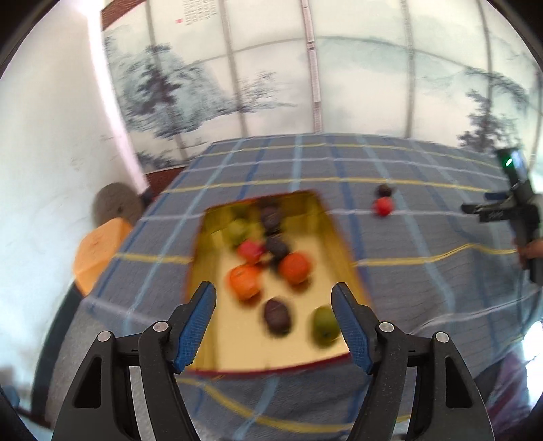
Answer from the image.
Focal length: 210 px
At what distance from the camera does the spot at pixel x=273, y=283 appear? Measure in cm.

25.6

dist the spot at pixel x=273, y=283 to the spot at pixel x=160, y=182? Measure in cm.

170.7

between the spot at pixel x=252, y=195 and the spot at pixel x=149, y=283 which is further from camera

spot at pixel x=252, y=195

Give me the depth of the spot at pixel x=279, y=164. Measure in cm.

50.8

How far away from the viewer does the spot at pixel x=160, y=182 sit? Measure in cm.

158.1

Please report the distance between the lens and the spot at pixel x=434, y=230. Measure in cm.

27.6

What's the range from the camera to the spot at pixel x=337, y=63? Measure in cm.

70.2

